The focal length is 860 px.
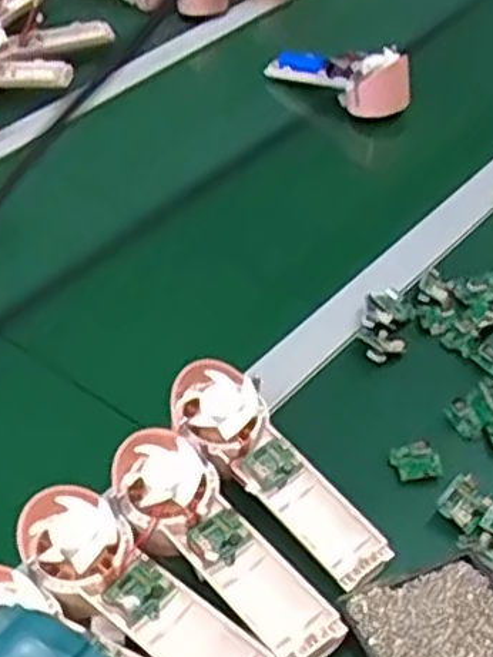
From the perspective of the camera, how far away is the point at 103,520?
0.501m

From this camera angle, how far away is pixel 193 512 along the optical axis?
0.531 m

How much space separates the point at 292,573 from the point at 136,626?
93 millimetres

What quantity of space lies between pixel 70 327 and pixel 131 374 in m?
0.115

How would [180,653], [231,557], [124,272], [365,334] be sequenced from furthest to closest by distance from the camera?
[124,272], [365,334], [231,557], [180,653]

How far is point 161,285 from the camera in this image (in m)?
1.224

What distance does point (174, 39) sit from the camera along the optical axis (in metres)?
1.090

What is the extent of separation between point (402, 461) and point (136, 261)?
2.339 feet

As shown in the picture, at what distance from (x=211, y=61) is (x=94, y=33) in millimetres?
168

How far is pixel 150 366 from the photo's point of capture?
1.293 m

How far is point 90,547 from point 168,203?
2.420 feet

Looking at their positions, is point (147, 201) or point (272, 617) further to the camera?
point (147, 201)

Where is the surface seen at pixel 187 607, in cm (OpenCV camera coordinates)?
(-3.3, 15.6, 47.2)

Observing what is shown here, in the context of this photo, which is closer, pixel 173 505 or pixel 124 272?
pixel 173 505

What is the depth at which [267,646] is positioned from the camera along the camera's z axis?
44.9 centimetres

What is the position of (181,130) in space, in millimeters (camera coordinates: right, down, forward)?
(-84, -252, 1144)

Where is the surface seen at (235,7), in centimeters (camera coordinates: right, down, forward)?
(-1.3, -39.4, 111.9)

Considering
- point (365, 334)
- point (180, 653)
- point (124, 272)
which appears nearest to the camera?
point (180, 653)

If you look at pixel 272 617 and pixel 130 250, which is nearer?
pixel 272 617

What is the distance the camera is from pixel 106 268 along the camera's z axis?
1221 millimetres

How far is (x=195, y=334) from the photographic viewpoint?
4.116 ft

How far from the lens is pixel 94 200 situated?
3.778 feet

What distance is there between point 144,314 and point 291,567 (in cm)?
79.7
